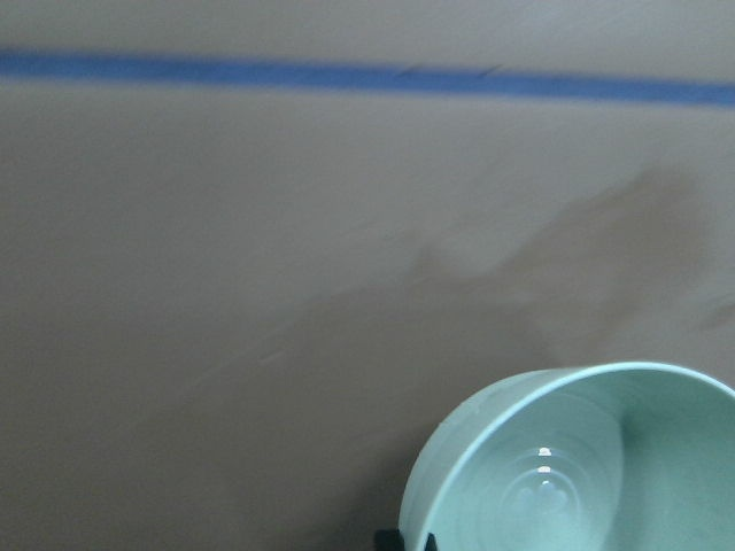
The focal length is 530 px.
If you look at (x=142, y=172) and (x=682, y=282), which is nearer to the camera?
(x=142, y=172)

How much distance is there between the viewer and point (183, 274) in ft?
0.599

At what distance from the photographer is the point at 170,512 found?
0.590ft

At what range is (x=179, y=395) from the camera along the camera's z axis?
18.1cm

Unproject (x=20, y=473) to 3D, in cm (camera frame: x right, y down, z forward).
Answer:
(-11.4, 6.4, 17.3)

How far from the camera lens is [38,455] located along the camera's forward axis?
175mm

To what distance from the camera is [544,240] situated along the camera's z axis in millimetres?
202

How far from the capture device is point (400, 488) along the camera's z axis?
0.193 meters

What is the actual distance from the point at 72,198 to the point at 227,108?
0.196 feet

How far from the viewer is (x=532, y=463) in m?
0.196

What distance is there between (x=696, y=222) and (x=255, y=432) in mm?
187

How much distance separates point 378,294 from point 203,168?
0.246ft

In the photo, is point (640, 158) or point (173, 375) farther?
point (640, 158)

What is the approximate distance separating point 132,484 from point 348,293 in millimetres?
97

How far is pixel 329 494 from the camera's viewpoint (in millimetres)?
188

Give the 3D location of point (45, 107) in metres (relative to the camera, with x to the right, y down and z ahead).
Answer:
(-0.107, -0.057, 0.177)

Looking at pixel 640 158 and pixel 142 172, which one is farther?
pixel 640 158

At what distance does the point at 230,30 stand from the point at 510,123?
0.348ft

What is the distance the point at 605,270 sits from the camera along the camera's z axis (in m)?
0.206

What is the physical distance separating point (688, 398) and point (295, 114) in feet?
0.534

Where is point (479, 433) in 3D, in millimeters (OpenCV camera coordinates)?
(32, 45, 156)
